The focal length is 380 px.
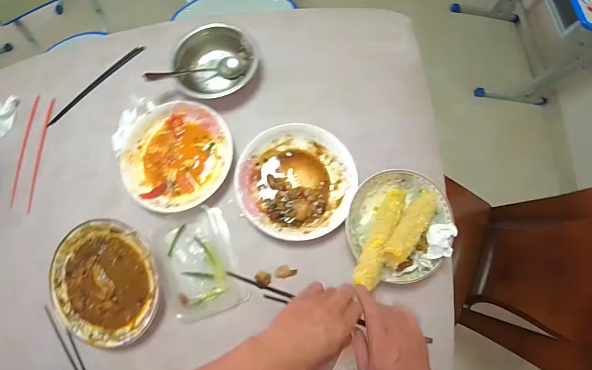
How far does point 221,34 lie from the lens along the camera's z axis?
646 millimetres

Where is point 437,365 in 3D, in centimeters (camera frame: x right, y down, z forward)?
(24.9, 30.1, 56.6)

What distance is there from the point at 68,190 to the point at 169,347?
355 millimetres

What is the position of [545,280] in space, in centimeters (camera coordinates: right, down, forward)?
(56.6, 18.7, 70.1)

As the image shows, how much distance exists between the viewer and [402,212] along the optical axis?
0.593 metres

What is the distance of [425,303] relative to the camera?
0.591 metres

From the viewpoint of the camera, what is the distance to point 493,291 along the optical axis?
2.711 ft

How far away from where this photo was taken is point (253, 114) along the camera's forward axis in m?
0.649

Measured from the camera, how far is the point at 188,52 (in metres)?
0.633

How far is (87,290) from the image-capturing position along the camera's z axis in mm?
573

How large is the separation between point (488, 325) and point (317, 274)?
508 mm

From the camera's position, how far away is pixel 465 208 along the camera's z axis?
1046 millimetres

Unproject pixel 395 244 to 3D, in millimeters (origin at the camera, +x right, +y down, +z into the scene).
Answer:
(144, 82, 528)

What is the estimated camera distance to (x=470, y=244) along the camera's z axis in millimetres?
995
